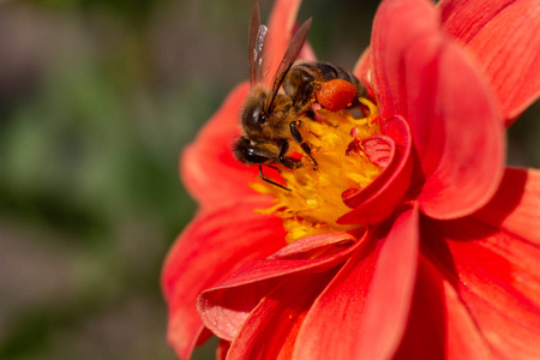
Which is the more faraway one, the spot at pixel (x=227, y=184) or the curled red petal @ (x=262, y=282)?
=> spot at pixel (x=227, y=184)
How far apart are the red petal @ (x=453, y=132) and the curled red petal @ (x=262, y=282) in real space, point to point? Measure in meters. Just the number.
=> 0.026
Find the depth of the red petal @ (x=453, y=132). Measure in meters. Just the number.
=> 0.082
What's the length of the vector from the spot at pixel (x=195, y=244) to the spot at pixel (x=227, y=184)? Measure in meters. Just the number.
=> 0.013
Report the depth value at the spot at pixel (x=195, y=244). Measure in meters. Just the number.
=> 0.112
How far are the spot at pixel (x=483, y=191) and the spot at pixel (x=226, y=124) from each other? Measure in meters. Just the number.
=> 0.054
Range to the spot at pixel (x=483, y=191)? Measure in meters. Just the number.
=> 0.081
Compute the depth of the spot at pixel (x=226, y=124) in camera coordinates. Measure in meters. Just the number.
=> 0.129
